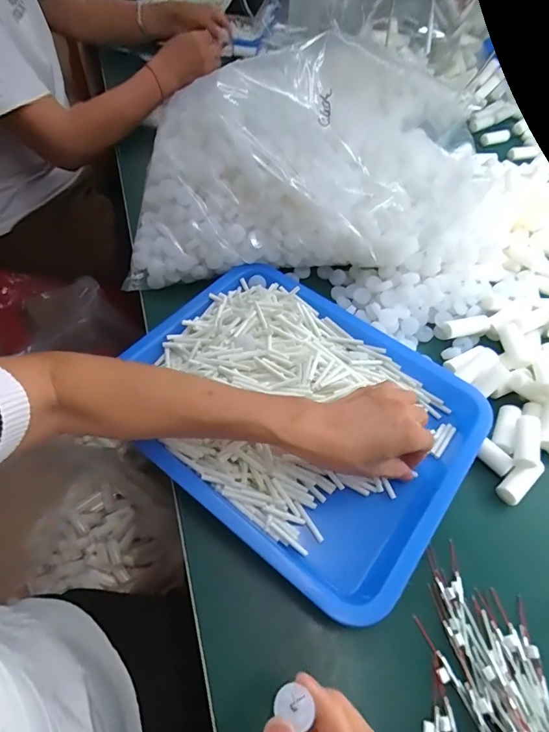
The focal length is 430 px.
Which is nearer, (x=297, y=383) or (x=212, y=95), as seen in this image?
(x=297, y=383)

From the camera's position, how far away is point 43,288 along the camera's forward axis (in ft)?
3.03

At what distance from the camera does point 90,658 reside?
0.38 meters

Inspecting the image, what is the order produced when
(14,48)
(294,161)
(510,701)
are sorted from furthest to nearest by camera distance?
(14,48) → (294,161) → (510,701)

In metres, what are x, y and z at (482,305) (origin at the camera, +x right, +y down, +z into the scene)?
(0.249, -0.073, 0.511)

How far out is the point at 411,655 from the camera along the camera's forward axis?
0.33 meters

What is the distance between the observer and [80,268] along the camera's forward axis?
0.87 m

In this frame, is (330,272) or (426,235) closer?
(426,235)

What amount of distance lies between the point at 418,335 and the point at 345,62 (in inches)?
20.77

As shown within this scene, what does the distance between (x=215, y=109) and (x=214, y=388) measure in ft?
1.13

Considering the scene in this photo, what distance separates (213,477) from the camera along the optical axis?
1.237ft

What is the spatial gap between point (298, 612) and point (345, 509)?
0.303 feet

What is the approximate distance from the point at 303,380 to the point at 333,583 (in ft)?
0.60

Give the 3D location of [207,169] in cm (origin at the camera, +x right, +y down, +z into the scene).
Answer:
(-7.5, -22.3, 48.4)

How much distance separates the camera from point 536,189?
599mm

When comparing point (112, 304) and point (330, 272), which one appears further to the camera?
point (112, 304)

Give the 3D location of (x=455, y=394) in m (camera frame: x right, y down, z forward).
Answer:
(0.188, 0.029, 0.444)

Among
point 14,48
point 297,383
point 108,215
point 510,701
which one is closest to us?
point 510,701

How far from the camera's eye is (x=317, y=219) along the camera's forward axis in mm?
482

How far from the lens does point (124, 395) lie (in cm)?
32.1

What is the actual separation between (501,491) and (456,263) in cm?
27.1

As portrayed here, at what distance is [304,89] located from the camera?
499 millimetres

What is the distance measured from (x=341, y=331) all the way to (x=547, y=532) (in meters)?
0.27
